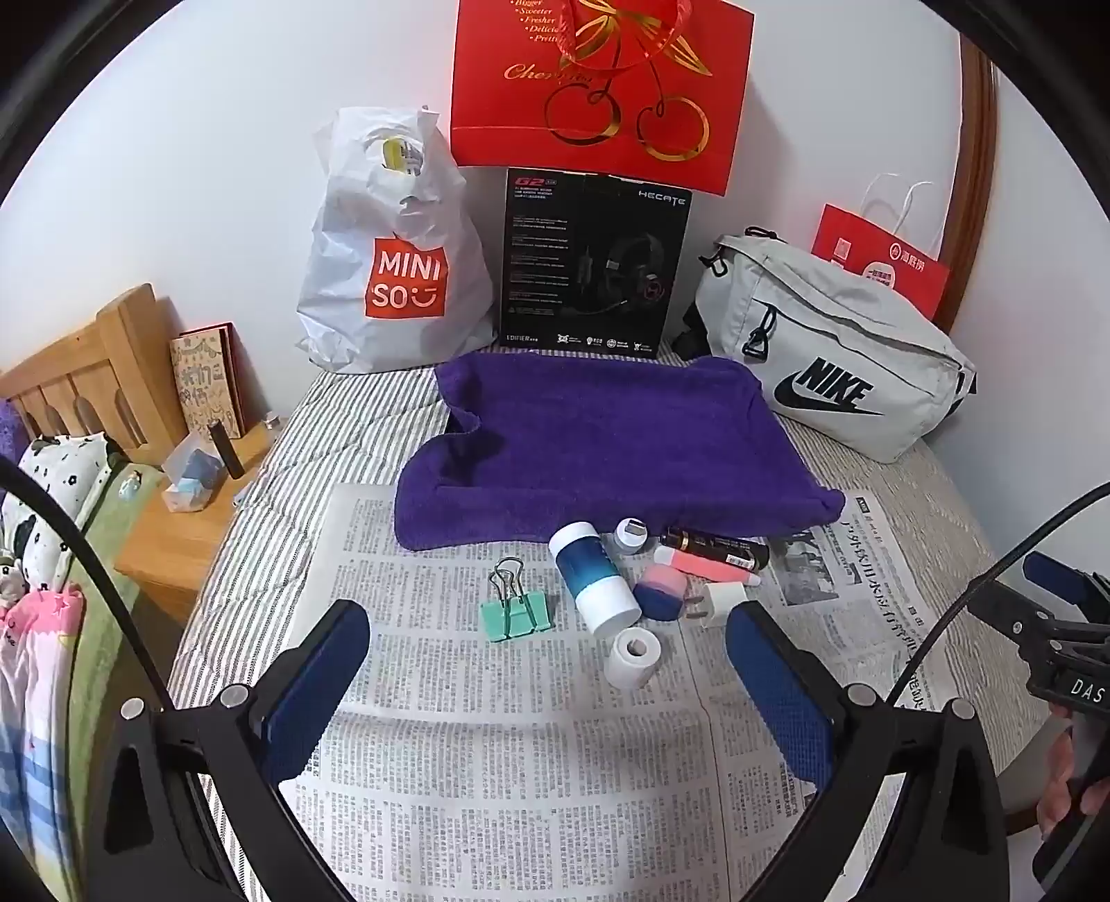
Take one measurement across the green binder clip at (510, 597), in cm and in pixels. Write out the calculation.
Actual size ≈ 3.7 cm
Endpoints: (481, 604), (538, 591)
Size in the image = √((538 − 481)² + (604 − 591)²) = 58 px
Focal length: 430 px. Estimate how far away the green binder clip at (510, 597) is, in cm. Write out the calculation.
Distance = focal length × actual size ÷ size in the image = 430 × 3.7 ÷ 58 = 27.4 cm
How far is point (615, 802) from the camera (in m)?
0.185
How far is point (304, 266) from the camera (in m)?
0.511
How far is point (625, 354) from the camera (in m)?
0.541
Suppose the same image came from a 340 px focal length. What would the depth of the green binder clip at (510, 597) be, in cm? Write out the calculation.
Distance = focal length × actual size ÷ size in the image = 340 × 3.7 ÷ 58 = 21.7 cm
